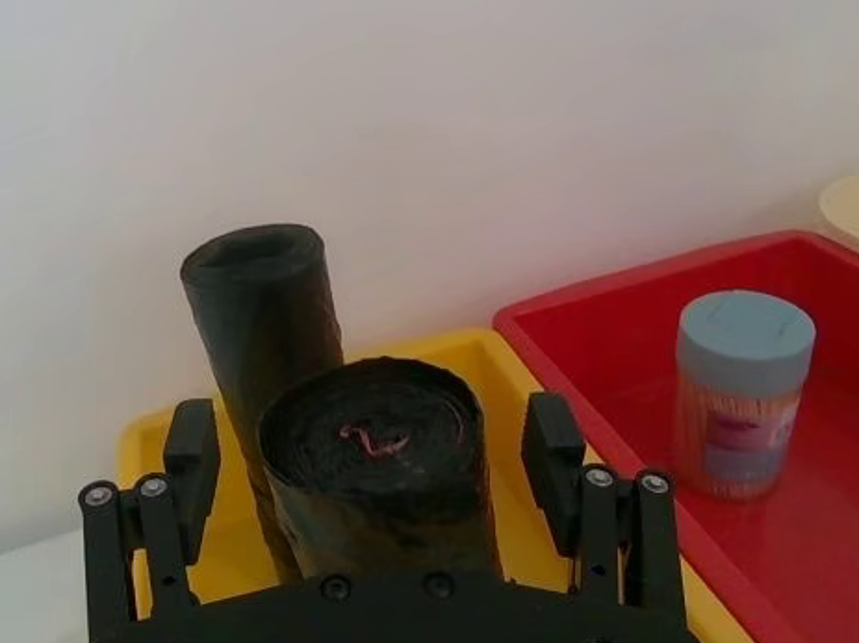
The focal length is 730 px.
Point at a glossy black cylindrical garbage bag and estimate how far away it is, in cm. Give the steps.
Position in the image: (373, 449)
Endpoints: (270, 481), (484, 457)
Size in pixels = √((484 - 270)² + (481 - 457)²) = 215 px
Physical size ≈ 4.2 cm
Depth = focal length · physical size / size in pixels = 730 · 4.2 / 215 = 14.3 cm
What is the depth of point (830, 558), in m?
0.29
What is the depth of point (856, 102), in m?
0.41
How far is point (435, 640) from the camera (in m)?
0.11
